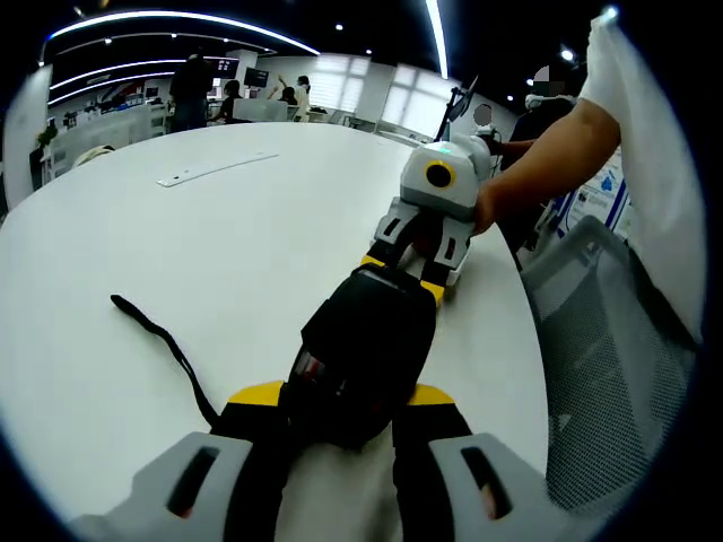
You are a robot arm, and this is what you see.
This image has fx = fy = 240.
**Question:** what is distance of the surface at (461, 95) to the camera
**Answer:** 1.484 m

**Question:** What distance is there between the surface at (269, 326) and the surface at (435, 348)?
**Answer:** 0.132 m

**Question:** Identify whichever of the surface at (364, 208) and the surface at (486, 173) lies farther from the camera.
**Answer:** The surface at (364, 208)

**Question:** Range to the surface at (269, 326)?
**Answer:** 0.158 m

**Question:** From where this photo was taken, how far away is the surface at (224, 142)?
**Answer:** 0.528 m

